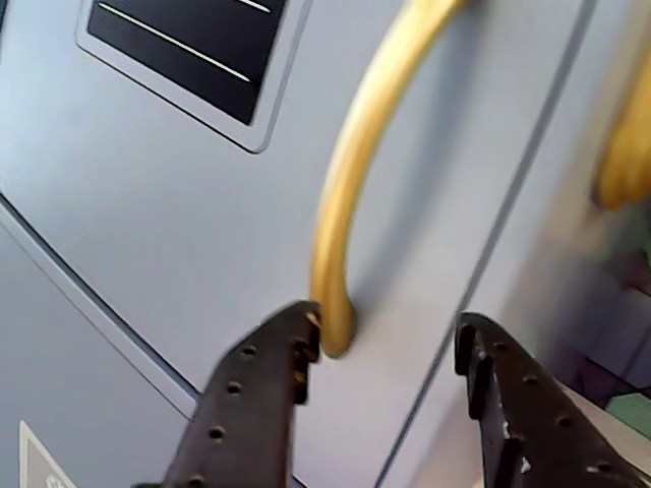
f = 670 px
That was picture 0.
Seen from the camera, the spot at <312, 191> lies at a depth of 23.0cm.
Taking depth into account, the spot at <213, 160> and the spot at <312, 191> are 5.1cm apart.
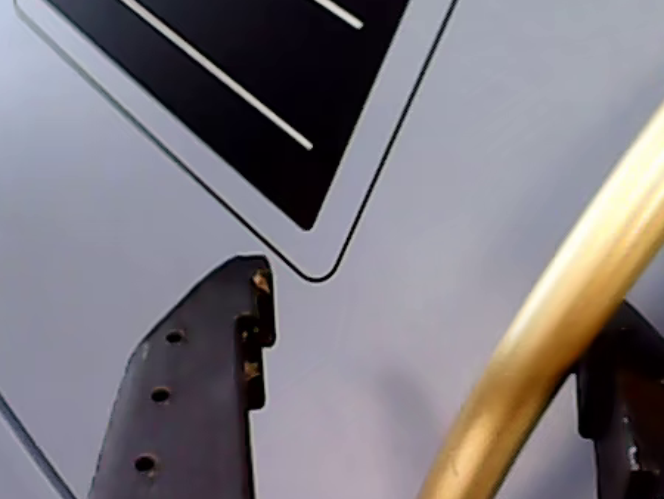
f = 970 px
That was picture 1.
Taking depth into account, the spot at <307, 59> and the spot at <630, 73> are 7.5cm apart.
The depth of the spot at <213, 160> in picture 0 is 25.7cm.
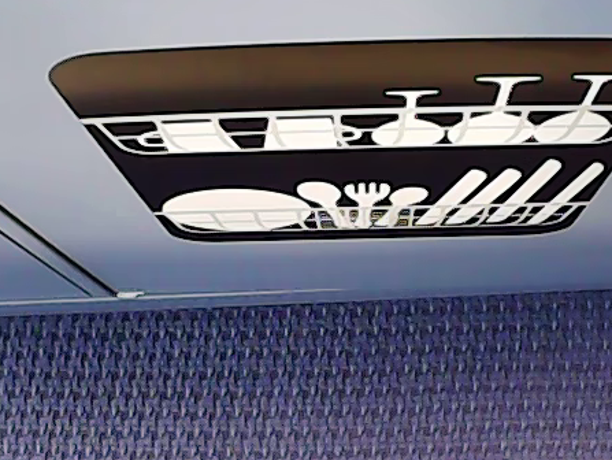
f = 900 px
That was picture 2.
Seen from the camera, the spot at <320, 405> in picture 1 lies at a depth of 21.7cm.
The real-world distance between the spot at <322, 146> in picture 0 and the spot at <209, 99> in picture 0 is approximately 5.8cm.
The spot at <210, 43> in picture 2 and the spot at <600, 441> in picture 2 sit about 38.3cm from each other.
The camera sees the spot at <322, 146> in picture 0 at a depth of 22.3cm.
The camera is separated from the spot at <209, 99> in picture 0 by 25.3cm.
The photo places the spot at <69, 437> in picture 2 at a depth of 54.4cm.
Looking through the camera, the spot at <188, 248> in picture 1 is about 23.9cm away.
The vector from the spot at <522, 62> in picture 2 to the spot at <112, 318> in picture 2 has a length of 33.9cm.
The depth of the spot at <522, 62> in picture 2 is 27.2cm.
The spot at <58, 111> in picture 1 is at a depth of 26.7cm.
